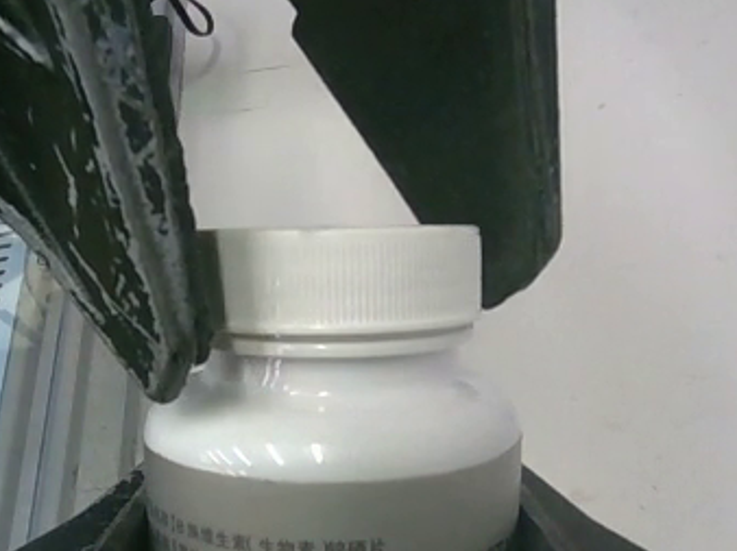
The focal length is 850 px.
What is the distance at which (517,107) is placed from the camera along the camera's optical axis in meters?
0.12

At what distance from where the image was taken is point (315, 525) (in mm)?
90

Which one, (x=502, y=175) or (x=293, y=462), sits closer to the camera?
(x=293, y=462)

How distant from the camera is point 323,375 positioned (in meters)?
0.10

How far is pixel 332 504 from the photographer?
90 mm

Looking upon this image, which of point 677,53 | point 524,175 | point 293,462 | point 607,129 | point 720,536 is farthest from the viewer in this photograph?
point 677,53

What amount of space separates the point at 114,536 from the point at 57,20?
2.29 inches

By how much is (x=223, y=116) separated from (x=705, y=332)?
1.096 ft

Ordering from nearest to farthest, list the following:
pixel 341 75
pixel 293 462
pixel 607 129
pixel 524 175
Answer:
pixel 293 462 → pixel 524 175 → pixel 341 75 → pixel 607 129

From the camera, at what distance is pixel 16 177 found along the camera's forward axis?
0.340 feet

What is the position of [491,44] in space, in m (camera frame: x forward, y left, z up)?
(0.122, -0.017, 0.032)

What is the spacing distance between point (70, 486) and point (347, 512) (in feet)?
1.19

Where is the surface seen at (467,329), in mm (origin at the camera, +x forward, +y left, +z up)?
(105, -12, -7)

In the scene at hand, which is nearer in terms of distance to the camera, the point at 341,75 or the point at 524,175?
the point at 524,175

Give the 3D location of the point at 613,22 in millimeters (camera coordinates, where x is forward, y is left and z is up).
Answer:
(598, -166, 169)

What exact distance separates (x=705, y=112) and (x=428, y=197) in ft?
1.47

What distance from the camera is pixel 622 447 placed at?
394 millimetres

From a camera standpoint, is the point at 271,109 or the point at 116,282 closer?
the point at 116,282

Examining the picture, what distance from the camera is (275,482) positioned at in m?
0.09

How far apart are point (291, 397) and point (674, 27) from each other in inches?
22.23

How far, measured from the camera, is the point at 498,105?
0.405 ft

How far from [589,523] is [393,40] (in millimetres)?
79

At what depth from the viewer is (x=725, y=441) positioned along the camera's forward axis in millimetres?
391
